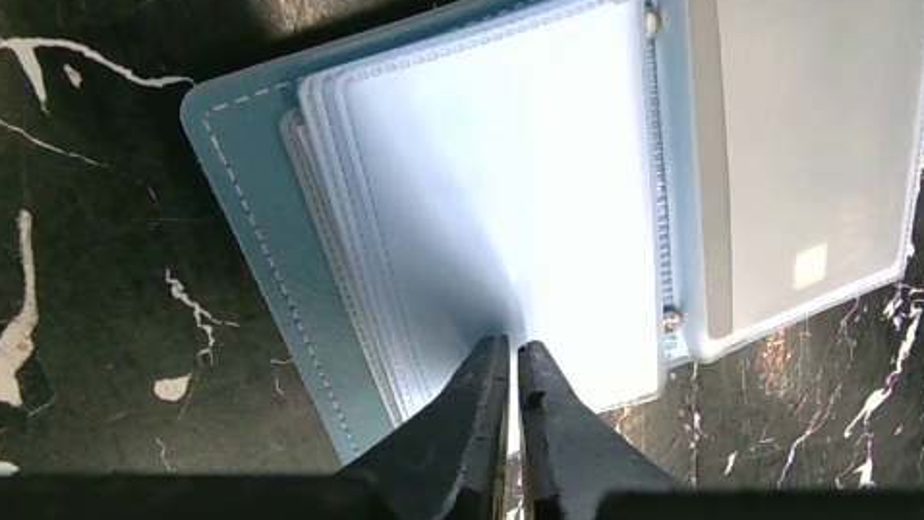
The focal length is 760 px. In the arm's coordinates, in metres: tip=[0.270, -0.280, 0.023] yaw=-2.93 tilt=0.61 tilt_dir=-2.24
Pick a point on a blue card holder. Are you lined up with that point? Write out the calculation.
Blue card holder: at (250, 124)
Spot straight below the gripper: (484, 324)
Offset right in the image ≈ -0.041 m
Offset up in the image ≈ 0.050 m
Image right, in the arm's axes = (cos(yaw), sin(yaw)) = (cos(-2.93), sin(-2.93)) = (-0.978, -0.210)
Image up, in the arm's axes = (-sin(yaw), cos(yaw)) = (0.210, -0.978)
Move = offset right × image right + offset up × image up = -0.041 × (-0.978, -0.210) + 0.050 × (0.210, -0.978) = (0.051, -0.040) m
New position = tip + move = (0.270, -0.280) + (0.051, -0.040) = (0.321, -0.320) m
Length of the move = √(0.051² + (-0.040)²) = 0.065 m
Lined up (within 0.02 m)? 0.065 ≥ 0.02, so no
